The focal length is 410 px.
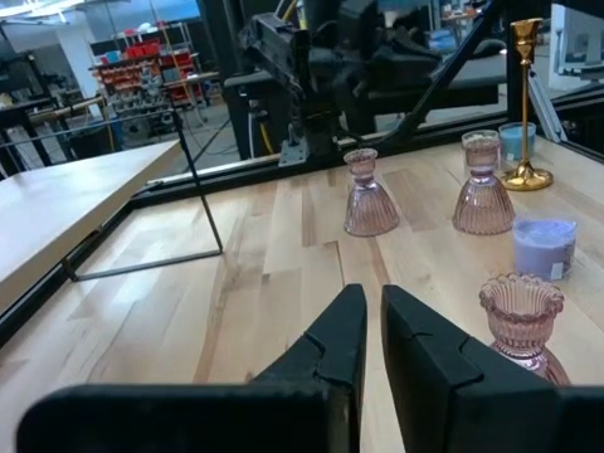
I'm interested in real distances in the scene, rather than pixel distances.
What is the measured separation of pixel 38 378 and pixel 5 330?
114 mm

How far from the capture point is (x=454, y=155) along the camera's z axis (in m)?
0.621

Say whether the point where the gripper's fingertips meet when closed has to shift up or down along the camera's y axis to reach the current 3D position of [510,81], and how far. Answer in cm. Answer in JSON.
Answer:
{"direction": "up", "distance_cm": 26.9}

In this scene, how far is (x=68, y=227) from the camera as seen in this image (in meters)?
0.272

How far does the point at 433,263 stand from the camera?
392 mm

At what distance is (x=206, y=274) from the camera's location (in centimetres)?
48.2

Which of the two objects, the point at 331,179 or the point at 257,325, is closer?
the point at 257,325

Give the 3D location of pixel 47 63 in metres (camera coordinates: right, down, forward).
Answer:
(-2.098, -1.348, 3.538)

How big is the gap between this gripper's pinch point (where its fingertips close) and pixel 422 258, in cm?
31.5

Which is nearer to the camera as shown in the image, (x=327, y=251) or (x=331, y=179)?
(x=327, y=251)

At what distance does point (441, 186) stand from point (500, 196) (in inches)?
5.42

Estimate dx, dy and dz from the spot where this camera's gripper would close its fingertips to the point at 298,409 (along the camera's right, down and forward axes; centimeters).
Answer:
(-2.0, -0.4, -7.3)

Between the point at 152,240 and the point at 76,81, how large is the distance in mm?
3741

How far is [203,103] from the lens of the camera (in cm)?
386.9

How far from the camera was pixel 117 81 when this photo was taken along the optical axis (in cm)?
367.4

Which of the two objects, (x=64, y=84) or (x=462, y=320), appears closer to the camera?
(x=462, y=320)

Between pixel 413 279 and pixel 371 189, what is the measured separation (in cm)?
13.4

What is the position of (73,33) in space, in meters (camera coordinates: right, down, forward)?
(-1.905, -1.619, 3.567)

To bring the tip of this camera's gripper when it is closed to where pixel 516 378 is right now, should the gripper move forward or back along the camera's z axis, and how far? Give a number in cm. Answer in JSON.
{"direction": "back", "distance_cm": 5.1}

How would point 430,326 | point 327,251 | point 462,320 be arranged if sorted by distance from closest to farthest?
point 430,326
point 462,320
point 327,251

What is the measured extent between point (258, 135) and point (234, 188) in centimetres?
64.5

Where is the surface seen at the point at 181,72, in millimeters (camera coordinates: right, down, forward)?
(-1064, -1377, 3738)

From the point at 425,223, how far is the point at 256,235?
0.217m

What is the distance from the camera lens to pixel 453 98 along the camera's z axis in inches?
33.28

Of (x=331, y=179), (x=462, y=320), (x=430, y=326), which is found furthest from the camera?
(x=331, y=179)

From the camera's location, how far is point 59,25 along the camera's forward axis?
3.531 metres

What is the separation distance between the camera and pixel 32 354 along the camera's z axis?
421mm
